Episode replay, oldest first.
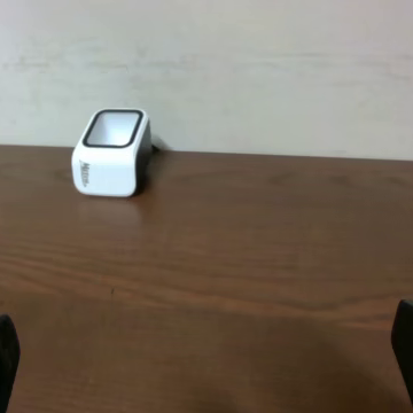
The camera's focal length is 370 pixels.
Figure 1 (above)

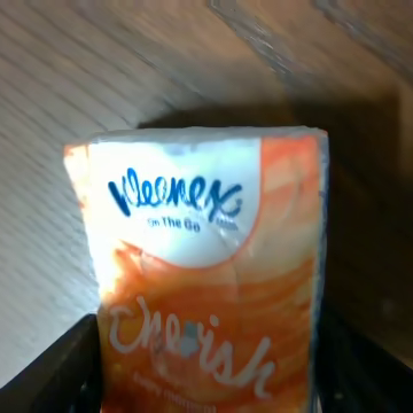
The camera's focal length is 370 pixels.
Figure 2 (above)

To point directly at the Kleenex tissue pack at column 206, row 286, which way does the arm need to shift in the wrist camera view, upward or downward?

Up

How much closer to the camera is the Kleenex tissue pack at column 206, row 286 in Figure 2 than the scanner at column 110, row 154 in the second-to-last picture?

16.0 inches

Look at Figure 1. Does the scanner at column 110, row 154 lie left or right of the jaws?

Left

